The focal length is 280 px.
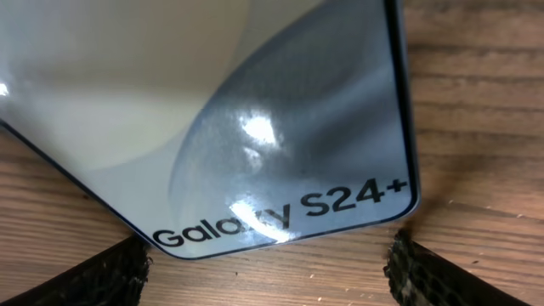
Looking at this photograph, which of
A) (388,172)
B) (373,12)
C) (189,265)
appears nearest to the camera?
(373,12)

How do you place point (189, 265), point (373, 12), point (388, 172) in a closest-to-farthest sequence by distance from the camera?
point (373, 12) → point (388, 172) → point (189, 265)

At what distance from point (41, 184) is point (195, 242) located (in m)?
0.047

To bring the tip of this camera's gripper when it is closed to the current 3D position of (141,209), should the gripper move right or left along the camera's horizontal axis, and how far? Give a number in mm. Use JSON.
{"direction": "left", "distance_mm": 37}

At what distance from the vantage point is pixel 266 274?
0.106 metres

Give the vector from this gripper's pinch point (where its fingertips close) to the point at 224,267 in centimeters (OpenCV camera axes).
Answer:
(-1.7, 0.9, 0.9)

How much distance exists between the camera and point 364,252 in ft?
0.312

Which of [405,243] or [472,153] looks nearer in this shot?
[472,153]

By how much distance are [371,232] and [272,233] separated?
31mm

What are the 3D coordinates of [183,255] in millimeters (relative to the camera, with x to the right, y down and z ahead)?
(-31, 36, 96)

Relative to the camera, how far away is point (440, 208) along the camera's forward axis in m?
0.080

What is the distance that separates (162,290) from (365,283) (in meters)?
0.085

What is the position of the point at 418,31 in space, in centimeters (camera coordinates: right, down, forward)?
(2.6, -2.2, 4.8)

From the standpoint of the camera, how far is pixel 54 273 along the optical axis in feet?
0.362

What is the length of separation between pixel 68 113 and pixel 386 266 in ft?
0.356

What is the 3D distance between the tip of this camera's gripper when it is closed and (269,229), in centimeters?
1.4

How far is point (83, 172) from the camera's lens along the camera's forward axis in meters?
0.072

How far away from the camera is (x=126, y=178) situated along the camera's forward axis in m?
0.073

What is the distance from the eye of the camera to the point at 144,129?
0.063m

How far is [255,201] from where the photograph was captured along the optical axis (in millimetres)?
77

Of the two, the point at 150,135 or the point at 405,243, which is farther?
the point at 405,243

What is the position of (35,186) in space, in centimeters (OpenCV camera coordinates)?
(-6.7, 0.9, 7.7)

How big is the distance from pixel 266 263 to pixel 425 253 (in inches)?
2.08

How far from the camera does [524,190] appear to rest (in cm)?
7.4

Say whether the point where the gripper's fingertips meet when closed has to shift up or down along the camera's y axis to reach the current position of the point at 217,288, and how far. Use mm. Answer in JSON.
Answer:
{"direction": "down", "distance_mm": 23}

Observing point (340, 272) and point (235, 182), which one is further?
point (340, 272)

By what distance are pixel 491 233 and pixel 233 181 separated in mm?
83
